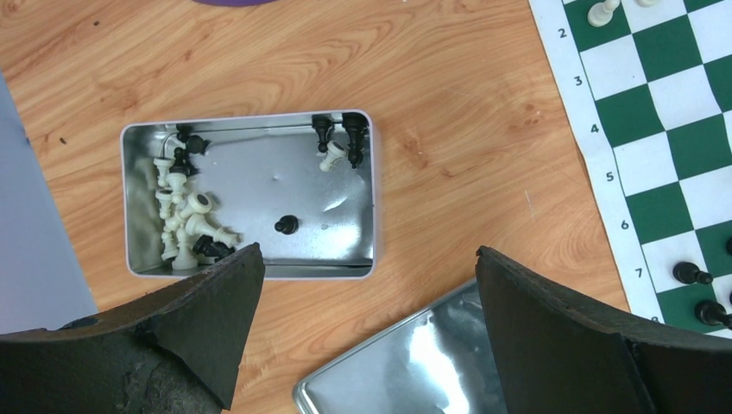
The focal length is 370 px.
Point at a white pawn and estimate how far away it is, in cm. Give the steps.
Position in the image: (197, 226)
Edge pixels: (187, 221), (234, 244)
Size in pixels = sqrt((234 - 187)^2 + (244 - 221)^2) = 52 px
Physical size: about 4.1 cm
Depth = focal length * physical size / size in pixels = 370 * 4.1 / 52 = 29.2 cm
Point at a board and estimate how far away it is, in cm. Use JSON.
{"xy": [641, 68], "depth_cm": 26.4}
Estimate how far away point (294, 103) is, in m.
0.30
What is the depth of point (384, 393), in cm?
30.4
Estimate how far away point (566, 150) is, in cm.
27.5
